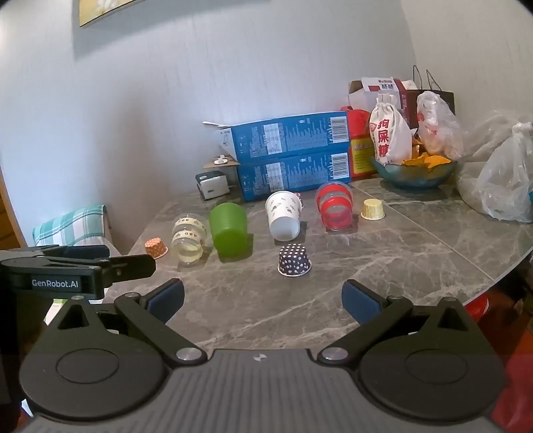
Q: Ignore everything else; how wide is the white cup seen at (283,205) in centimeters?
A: approximately 5.4 cm
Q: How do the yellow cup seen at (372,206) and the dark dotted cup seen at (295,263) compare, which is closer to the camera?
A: the dark dotted cup
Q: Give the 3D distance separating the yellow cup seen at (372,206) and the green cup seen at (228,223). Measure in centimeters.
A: approximately 25.9 cm
